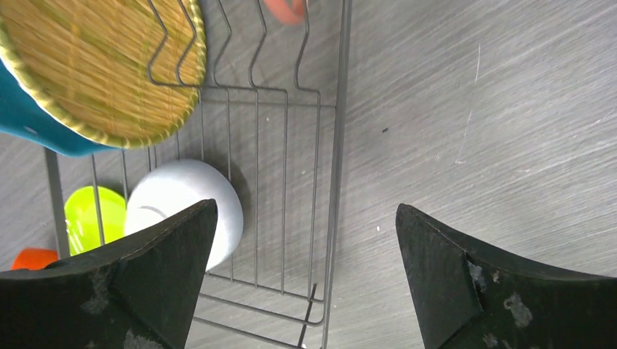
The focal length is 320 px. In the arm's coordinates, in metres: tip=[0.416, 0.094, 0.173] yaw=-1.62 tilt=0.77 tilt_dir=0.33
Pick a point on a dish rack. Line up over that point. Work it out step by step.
Dish rack: at (260, 281)
Going straight down, the gripper lands at: (363, 165)
Offset right in the picture ≈ -0.114 m
Offset up in the picture ≈ -0.142 m
Picture right, in the arm's axes = (cos(yaw), sin(yaw)) = (cos(-1.62), sin(-1.62)) = (-0.049, -0.999)
Picture up, in the arm's axes = (-sin(yaw), cos(yaw)) = (0.999, -0.049)
Move = offset right × picture right + offset up × picture up = -0.114 × (-0.049, -0.999) + (-0.142) × (0.999, -0.049) = (-0.136, 0.121) m
New position = tip + move = (0.416, 0.094) + (-0.136, 0.121) = (0.280, 0.215) m
Distance to move = √((-0.136)² + 0.121²) = 0.182 m
Lined up already (within 0.02 m)? 0.182 ≥ 0.02, so no
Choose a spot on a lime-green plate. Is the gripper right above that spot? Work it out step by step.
Lime-green plate: at (80, 206)
Going straight down, the gripper lands at: (363, 165)
Offset right in the picture ≈ -0.363 m
Offset up in the picture ≈ -0.071 m
Picture right, in the arm's axes = (cos(yaw), sin(yaw)) = (cos(-1.62), sin(-1.62)) = (-0.049, -0.999)
Picture up, in the arm's axes = (-sin(yaw), cos(yaw)) = (0.999, -0.049)
Move = offset right × picture right + offset up × picture up = -0.363 × (-0.049, -0.999) + (-0.071) × (0.999, -0.049) = (-0.053, 0.366) m
New position = tip + move = (0.416, 0.094) + (-0.053, 0.366) = (0.363, 0.460) m
Distance to move = √((-0.053)² + 0.366²) = 0.370 m
Lined up (within 0.02 m)? 0.370 ≥ 0.02, so no
